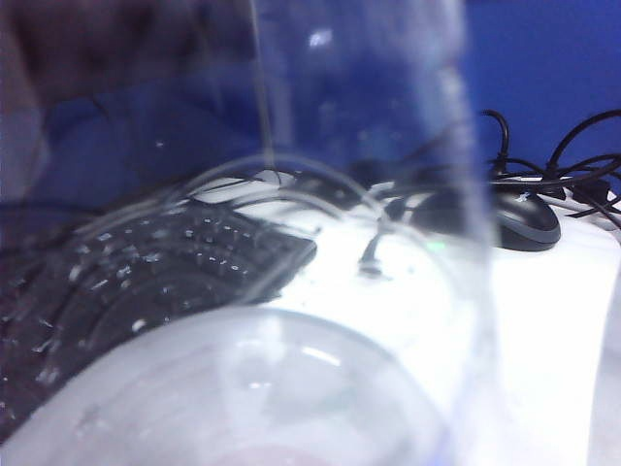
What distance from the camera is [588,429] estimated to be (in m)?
0.192

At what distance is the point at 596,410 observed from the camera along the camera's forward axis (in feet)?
0.658

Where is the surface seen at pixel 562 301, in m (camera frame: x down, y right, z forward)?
(0.041, 0.148, 0.269)

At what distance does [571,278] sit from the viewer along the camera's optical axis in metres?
0.289

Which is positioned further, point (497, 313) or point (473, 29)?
point (473, 29)

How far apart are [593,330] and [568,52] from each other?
0.300 metres

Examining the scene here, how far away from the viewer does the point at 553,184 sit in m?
0.352

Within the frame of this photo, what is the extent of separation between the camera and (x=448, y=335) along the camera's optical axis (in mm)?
250

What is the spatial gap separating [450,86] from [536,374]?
35.1 centimetres

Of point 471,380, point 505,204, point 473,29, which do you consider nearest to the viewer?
point 471,380

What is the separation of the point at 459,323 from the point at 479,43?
1.114 ft

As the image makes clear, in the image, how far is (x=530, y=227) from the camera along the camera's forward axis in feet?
1.042

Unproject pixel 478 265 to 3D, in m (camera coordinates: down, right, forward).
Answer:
(0.022, 0.112, 0.310)

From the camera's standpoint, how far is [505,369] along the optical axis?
0.226m

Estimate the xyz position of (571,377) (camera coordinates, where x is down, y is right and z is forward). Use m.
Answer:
(0.071, 0.125, 0.218)

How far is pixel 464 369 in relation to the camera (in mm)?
228

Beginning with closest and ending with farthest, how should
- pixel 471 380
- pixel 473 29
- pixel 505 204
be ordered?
pixel 471 380 → pixel 505 204 → pixel 473 29

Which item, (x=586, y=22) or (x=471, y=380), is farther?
(x=586, y=22)

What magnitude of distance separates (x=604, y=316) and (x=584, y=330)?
20mm

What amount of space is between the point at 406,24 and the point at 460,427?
41.8 cm

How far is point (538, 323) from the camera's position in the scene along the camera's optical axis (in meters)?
0.254

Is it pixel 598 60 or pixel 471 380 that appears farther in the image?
pixel 598 60

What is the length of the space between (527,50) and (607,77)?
0.079 metres
